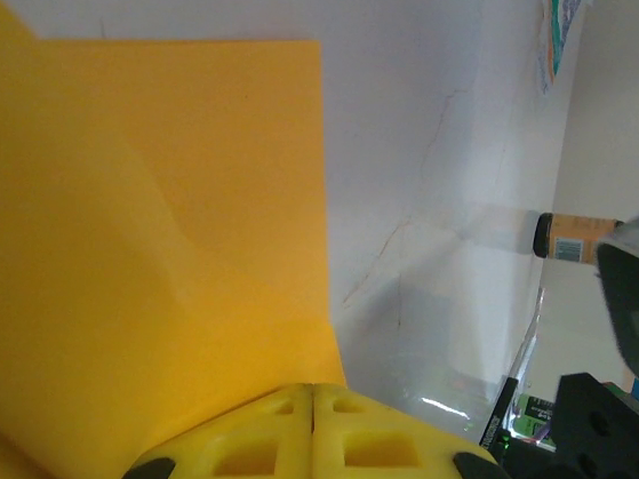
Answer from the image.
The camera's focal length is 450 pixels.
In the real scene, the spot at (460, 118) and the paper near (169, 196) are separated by 5.3 in, point to point.
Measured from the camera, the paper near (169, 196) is 2.4 in away.
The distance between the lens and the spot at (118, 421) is 2.4 in.
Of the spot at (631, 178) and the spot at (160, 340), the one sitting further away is the spot at (631, 178).
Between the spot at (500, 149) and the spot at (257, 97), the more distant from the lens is the spot at (500, 149).
